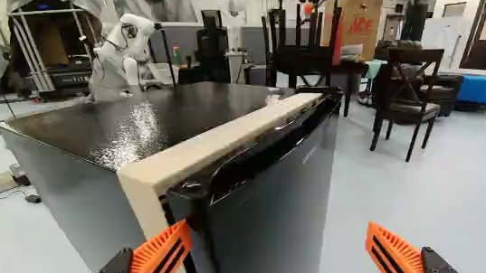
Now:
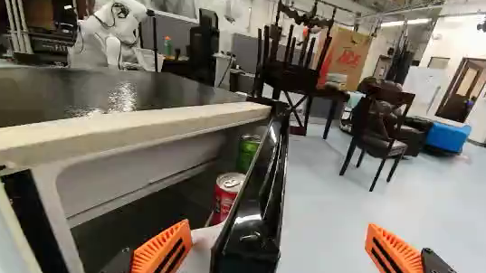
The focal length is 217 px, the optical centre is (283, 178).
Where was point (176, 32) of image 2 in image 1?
[183, 39]
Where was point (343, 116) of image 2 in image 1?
[360, 88]
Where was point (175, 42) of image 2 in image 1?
[183, 49]
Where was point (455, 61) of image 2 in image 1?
[473, 4]
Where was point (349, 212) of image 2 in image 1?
[390, 187]
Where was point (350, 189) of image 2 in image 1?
[385, 163]
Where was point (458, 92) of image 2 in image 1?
[481, 38]
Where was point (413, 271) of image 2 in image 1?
on the gripper
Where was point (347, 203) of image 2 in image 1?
[386, 178]
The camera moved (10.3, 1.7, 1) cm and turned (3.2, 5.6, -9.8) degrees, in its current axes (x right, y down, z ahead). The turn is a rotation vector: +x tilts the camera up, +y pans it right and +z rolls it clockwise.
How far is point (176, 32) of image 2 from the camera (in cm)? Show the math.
Same point in image 1: (183, 39)
Lens distortion: small
Without the rotation = (183, 39) rotated by (-3.2, -5.6, 9.8) degrees = (185, 33)
Disparity in x = 185 - 176 = 9 px, too small to triangulate
Estimated depth ≈ 264.0 cm
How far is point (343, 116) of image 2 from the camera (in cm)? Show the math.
Same point in image 1: (360, 88)
Lens distortion: small
Without the rotation = (360, 88) rotated by (-3.2, -5.6, 9.8) degrees = (348, 116)
Disparity in x = 348 - 343 = 5 px, too small to triangulate
Estimated depth ≈ 446.9 cm
